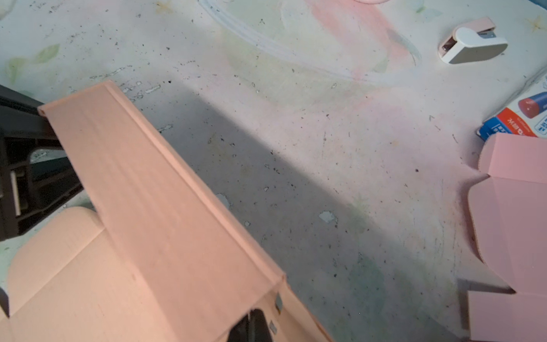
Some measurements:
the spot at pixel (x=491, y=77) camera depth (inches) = 13.3
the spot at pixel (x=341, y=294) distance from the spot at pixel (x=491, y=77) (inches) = 11.8
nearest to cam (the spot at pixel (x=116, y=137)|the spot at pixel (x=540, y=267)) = spot at pixel (x=116, y=137)
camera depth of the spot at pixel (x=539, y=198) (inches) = 11.3
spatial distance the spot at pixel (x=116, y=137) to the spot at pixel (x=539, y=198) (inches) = 14.8
